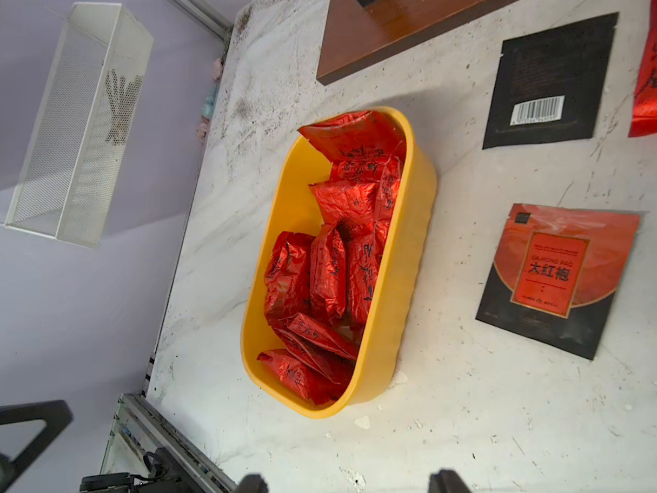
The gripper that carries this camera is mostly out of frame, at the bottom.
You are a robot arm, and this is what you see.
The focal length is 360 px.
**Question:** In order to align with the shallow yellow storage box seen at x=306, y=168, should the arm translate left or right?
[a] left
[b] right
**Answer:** a

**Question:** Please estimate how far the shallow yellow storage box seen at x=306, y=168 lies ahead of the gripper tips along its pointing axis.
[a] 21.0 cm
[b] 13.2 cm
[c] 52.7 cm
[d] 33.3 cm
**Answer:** d

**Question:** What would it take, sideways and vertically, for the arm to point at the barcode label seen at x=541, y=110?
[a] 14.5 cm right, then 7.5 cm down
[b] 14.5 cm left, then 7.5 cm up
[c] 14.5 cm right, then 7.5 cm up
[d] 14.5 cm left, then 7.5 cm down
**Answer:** c

